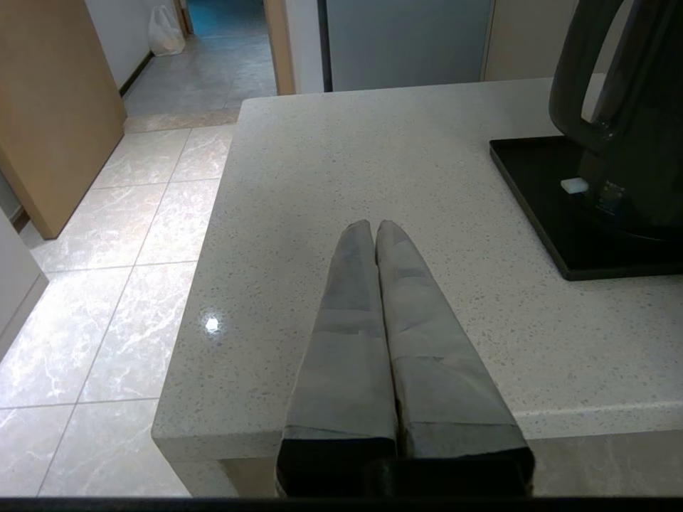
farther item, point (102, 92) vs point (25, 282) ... point (102, 92)
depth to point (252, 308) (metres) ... 0.42
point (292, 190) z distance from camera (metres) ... 0.57
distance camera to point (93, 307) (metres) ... 1.65
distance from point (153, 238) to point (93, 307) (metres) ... 0.42
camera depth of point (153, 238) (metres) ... 1.96
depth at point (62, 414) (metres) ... 1.33
